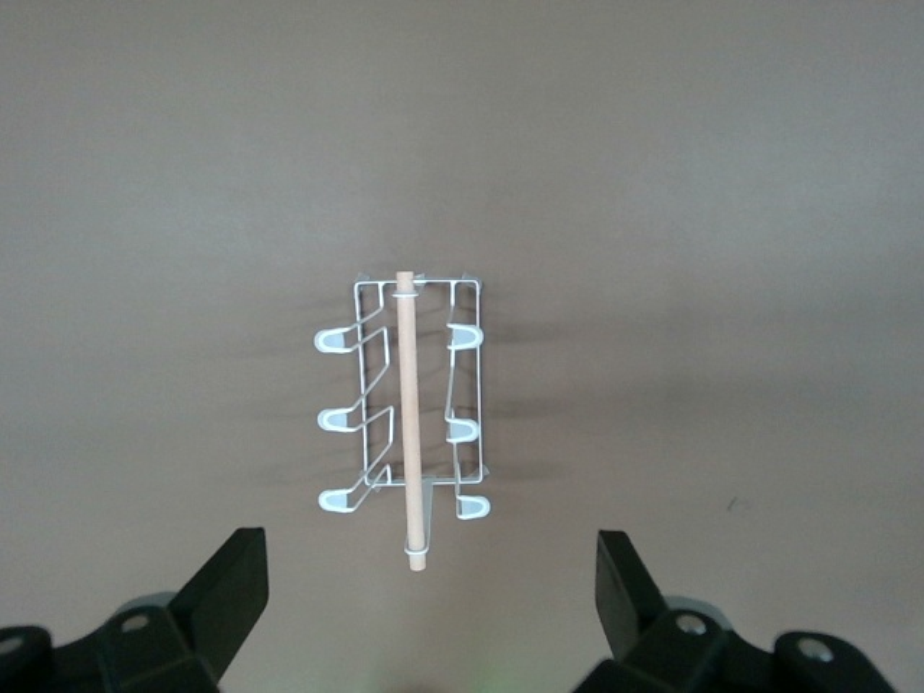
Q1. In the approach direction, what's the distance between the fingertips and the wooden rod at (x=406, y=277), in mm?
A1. 276 mm

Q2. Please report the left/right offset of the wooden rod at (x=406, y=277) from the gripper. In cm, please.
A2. left 3.6 cm

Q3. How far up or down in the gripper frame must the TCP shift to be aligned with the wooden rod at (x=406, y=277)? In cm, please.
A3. up 9.6 cm

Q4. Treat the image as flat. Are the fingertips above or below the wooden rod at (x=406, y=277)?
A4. below

